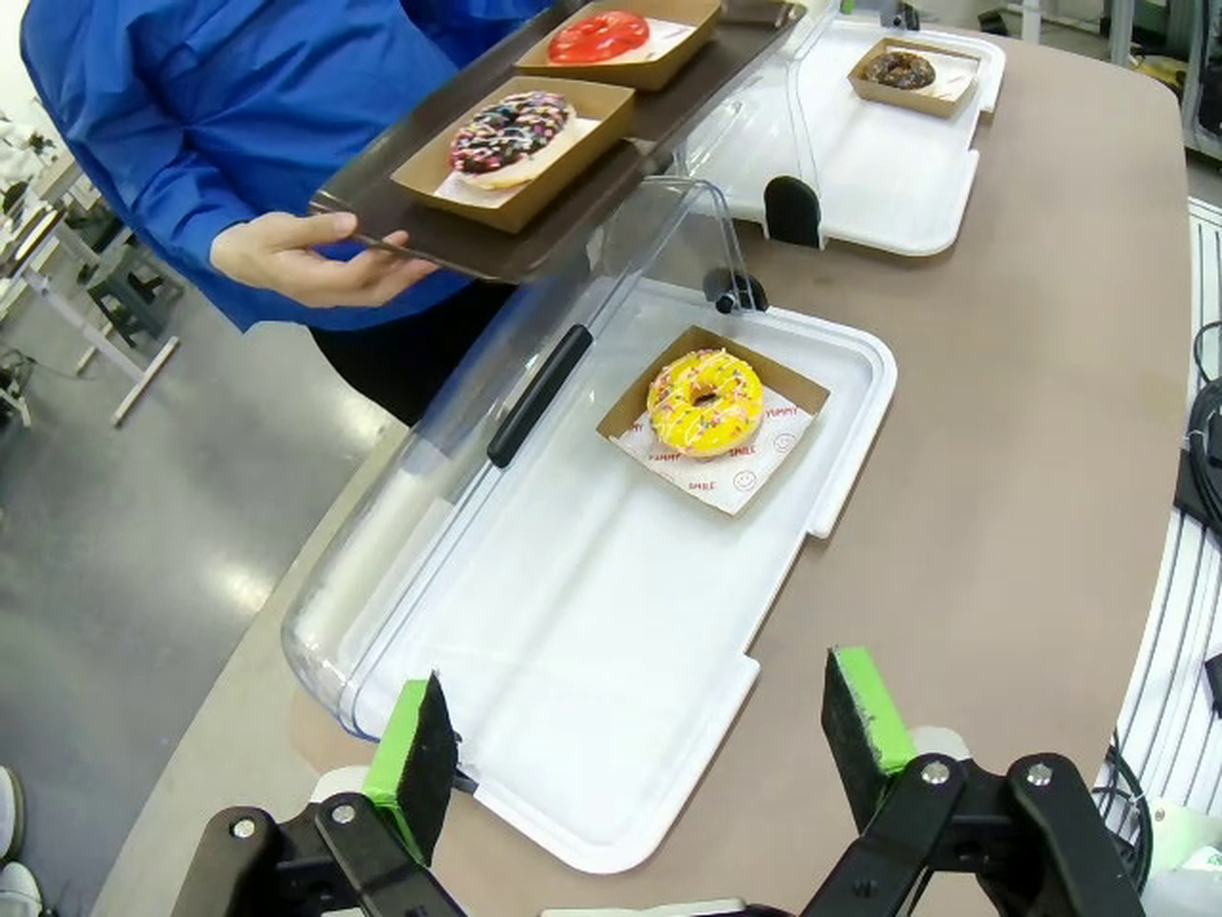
The yellow donut at (707, 400) measures 90mm across.
Of the yellow donut at (707, 400) and the chocolate donut at (898, 67), the more distant from the viewpoint is the chocolate donut.
